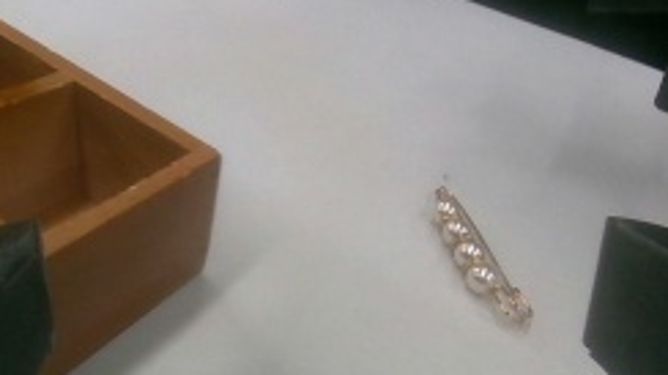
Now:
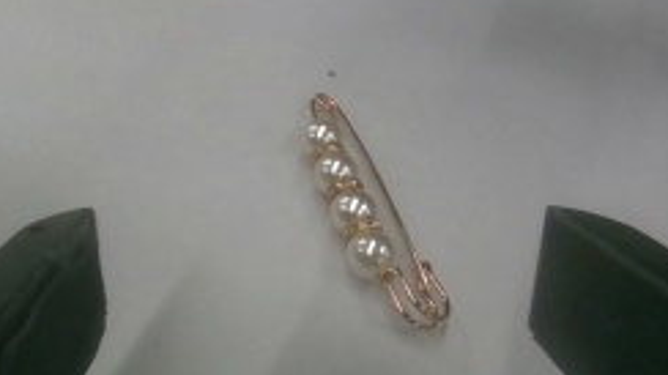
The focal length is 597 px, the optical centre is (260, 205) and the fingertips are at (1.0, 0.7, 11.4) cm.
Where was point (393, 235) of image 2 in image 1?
[496, 270]
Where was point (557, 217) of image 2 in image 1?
[619, 228]
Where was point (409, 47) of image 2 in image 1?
[497, 165]
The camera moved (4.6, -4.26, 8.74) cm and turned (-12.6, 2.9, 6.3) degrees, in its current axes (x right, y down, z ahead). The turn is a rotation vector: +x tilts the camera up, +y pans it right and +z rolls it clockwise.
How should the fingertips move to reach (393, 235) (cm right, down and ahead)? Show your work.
Match in image 1: (496, 270)
Lens distortion: small
With the camera's turn undone = (496, 270) rotated by (12.6, -2.9, -6.3) degrees = (461, 114)
Disparity in y = 114 − 235 = -121 px
Pixels from centre = 114 − 205 = -91 px
Depth = (focal length × move down − pixels from centre × move ahead) ÷ disparity = (597 × (-4.26) − (-91) × 8.74) ÷ (-121) = (-2543.22 − (-795.34)) ÷ (-121) = -1747.88 ÷ (-121) = 14.4 cm
Right of the camera = (x − centre x) × depth ÷ focal length = (393 − 260) × 14.4 ÷ 597 = 3.2 cm
Down from the camera = (y − centre y) × depth ÷ focal length = (235 − 205) × 14.4 ÷ 597 = 0.7 cm
From the fingertips = (right, down, depth) − fingertips = (3.2, 0.7, 14.4) − (1.0, 0.7, 11.4) = (2.2, 0.0, 3.0) cm
Between the fingers? no
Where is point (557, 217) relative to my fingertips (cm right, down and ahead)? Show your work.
Match in image 1: (619, 228)
Lens distortion: small
With the camera's turn undone = (619, 228) rotated by (12.6, -2.9, -6.3) degrees = (580, 59)
Disparity in y = 59 − 217 = -158 px
Pixels from centre = 59 − 205 = -146 px
Depth = (focal length × move down − pixels from centre × move ahead) ÷ disparity = (597 × (-4.26) − (-146) × 8.74) ÷ (-158) = (-2543.22 − (-1276.04)) ÷ (-158) = -1267.18 ÷ (-158) = 8.0 cm
Right of the camera = (x − centre x) × depth ÷ focal length = (557 − 260) × 8.0 ÷ 597 = 4.0 cm
Down from the camera = (y − centre y) × depth ÷ focal length = (217 − 205) × 8.0 ÷ 597 = 0.2 cm
From the fingertips = (right, down, depth) − fingertips = (4.0, 0.2, 8.0) − (1.0, 0.7, 11.4) = (3.0, -0.5, -3.4) cm
Between the fingers? maybe
